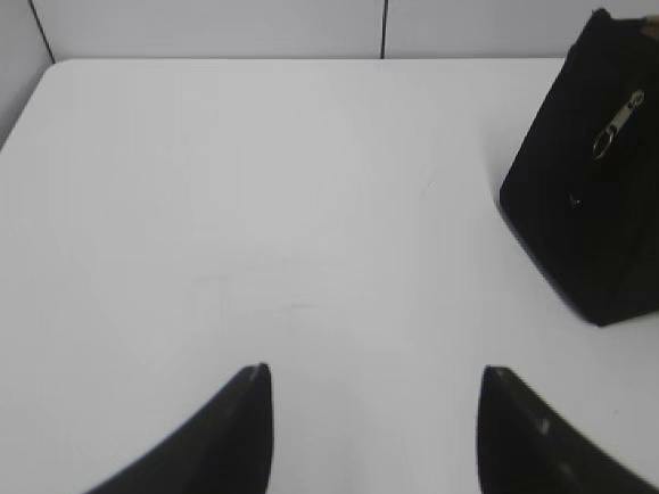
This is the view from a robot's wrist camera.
1. If the gripper were to line up with the bag at pixel (608, 190), would it shift left or right? Tell me briefly.
The bag at pixel (608, 190)? right.
2. how much further forward from the gripper tips to the bag at pixel (608, 190)
Give it in centimetres. Answer in a sentence.
It's 25.4 cm.
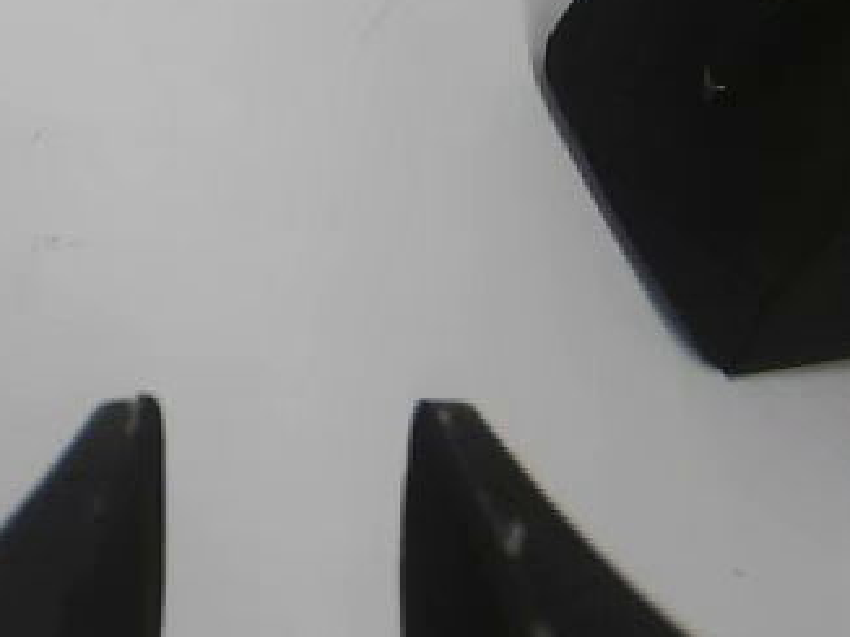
3. If the gripper were to line up with the bag at pixel (817, 66), would it shift left or right? Tell me briefly.
The bag at pixel (817, 66)? right.
4. how much further forward from the gripper tips to the bag at pixel (817, 66)
Give it in centimetres. Answer in a sentence.
It's 24.8 cm.
